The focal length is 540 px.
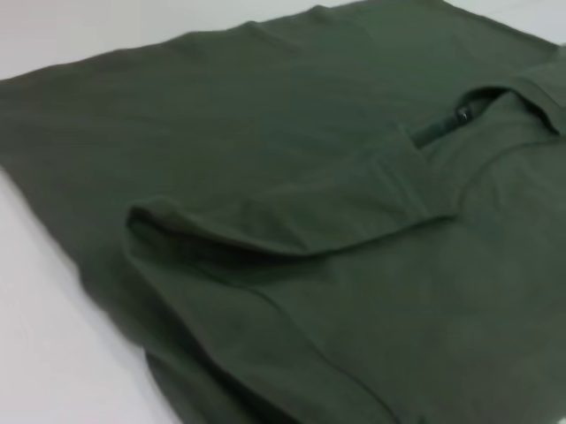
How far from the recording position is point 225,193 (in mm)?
335

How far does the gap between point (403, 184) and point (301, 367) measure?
0.519 feet

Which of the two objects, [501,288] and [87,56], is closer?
[501,288]

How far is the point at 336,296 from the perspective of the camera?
0.276m

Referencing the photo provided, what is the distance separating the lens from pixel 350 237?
308mm

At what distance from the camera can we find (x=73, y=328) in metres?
0.254

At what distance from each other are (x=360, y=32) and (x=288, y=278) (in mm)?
354

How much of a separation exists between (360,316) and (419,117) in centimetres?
21.3

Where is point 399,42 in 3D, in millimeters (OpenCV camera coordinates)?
(120, -170, 534)

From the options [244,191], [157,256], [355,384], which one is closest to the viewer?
[355,384]

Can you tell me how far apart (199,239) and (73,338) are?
8.1 centimetres

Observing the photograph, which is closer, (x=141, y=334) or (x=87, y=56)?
(x=141, y=334)

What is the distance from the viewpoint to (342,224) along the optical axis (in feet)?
1.034

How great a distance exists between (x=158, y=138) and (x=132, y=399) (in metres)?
0.199

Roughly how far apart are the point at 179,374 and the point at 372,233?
13.7cm

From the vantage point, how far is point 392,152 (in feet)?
1.240

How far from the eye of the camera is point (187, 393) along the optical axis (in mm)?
231

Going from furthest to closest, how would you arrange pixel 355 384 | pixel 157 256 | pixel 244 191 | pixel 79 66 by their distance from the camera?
pixel 79 66 → pixel 244 191 → pixel 157 256 → pixel 355 384

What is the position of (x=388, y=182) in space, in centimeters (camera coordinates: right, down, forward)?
(7.3, -2.2, 35.1)

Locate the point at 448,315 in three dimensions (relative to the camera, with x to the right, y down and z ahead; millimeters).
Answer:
(86, 51, 273)

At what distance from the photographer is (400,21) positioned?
1.896ft

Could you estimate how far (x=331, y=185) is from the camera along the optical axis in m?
0.344

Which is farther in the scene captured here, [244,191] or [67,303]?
[244,191]
